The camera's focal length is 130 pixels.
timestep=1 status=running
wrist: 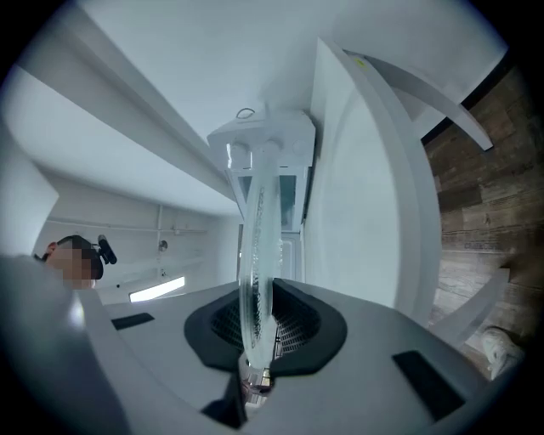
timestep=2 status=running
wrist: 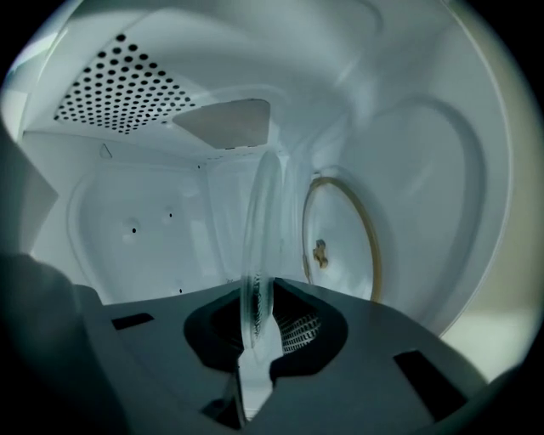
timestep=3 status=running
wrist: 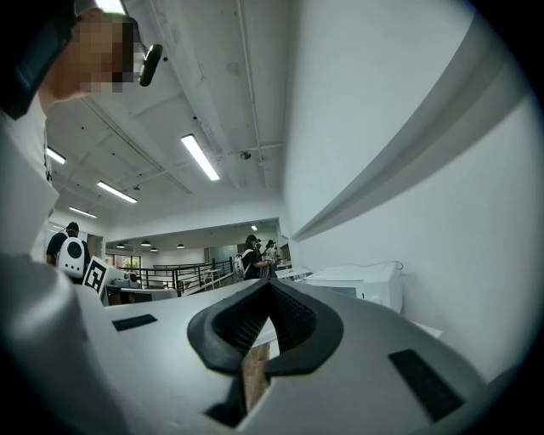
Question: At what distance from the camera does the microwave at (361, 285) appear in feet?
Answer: 1.3 ft

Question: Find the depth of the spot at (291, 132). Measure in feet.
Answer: 5.3 ft

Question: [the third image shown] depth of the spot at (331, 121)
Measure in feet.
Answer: 2.2 ft

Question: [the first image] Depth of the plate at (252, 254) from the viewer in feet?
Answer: 0.3 ft

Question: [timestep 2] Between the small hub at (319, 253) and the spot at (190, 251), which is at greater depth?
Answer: The spot at (190, 251)

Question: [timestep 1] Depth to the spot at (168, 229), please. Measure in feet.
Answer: 7.1 ft

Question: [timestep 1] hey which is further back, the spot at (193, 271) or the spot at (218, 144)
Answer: The spot at (193, 271)

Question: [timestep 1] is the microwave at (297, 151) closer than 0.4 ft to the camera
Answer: No

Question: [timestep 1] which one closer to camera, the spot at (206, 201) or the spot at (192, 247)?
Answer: The spot at (206, 201)

